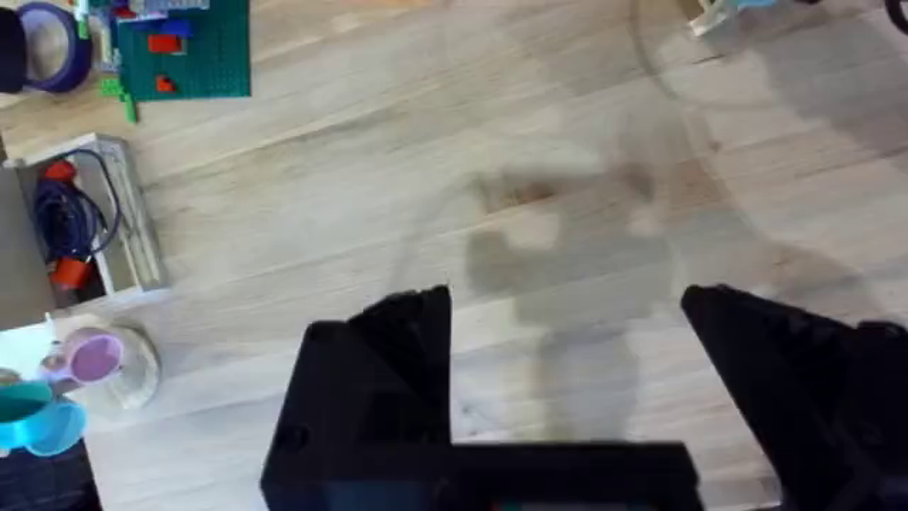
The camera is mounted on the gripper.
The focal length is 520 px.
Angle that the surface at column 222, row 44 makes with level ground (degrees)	2
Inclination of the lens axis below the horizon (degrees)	81
